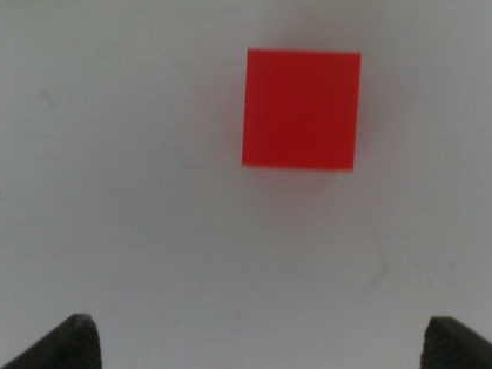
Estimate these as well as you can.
Let me know whether the red cube exceeds 100 millimetres in width.
[A] No [B] Yes
Answer: A
distance camera the red cube
[A] 447 millimetres [B] 880 millimetres [C] 227 millimetres
Answer: C
